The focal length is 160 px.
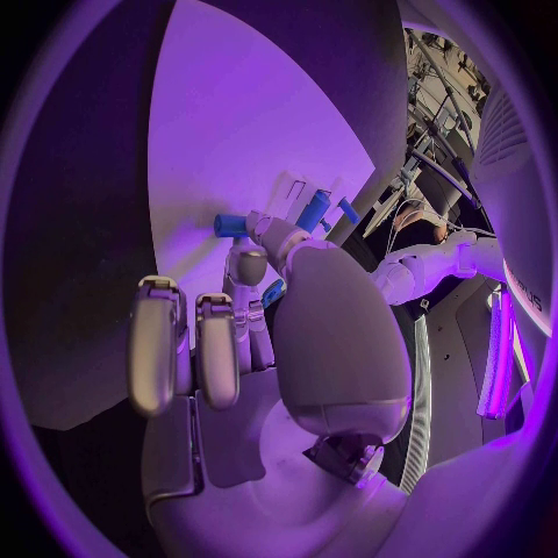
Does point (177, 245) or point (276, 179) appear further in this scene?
point (276, 179)

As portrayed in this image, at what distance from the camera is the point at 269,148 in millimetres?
101

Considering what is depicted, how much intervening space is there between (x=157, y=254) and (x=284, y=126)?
121 mm

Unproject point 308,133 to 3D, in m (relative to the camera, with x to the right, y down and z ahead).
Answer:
(0.029, -0.100, 0.111)

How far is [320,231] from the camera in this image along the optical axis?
30.2 centimetres

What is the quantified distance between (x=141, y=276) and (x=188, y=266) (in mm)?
44

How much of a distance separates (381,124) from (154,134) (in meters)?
0.287

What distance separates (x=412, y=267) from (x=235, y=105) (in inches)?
16.69

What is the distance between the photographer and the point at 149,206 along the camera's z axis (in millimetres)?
72

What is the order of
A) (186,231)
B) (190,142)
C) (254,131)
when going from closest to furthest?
(190,142) < (254,131) < (186,231)

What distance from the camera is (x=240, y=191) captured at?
114mm

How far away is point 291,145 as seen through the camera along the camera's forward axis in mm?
111

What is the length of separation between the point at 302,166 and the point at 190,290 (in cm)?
15.7

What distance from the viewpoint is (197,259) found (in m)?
0.133

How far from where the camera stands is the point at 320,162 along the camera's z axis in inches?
5.89

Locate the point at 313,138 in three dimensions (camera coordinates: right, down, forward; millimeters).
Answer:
(35, -102, 119)

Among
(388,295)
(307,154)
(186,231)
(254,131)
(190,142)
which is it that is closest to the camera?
(190,142)

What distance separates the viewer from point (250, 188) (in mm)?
119

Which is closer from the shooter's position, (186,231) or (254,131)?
(254,131)

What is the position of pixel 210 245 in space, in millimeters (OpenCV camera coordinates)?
(-58, -24, 134)

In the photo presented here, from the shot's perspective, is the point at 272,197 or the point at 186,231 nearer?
the point at 186,231

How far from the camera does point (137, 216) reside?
0.071 meters

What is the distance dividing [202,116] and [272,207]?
3.93 inches
